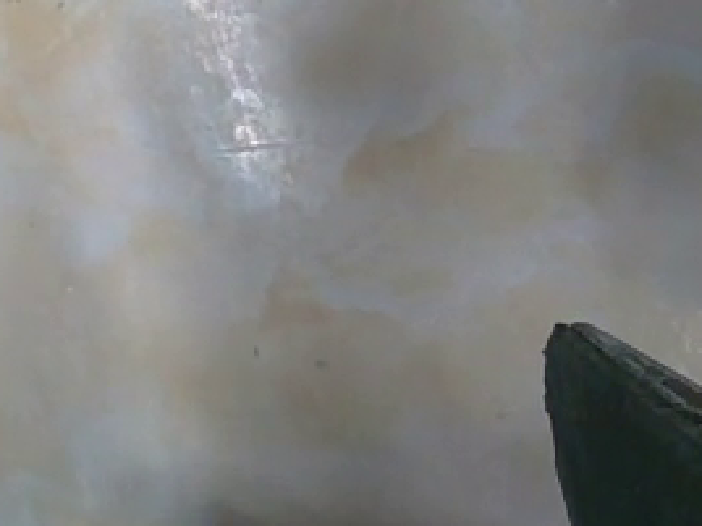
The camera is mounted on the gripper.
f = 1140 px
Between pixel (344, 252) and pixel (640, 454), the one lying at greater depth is pixel (344, 252).
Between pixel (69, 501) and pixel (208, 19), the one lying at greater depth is pixel (69, 501).
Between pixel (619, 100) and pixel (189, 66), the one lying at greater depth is pixel (189, 66).
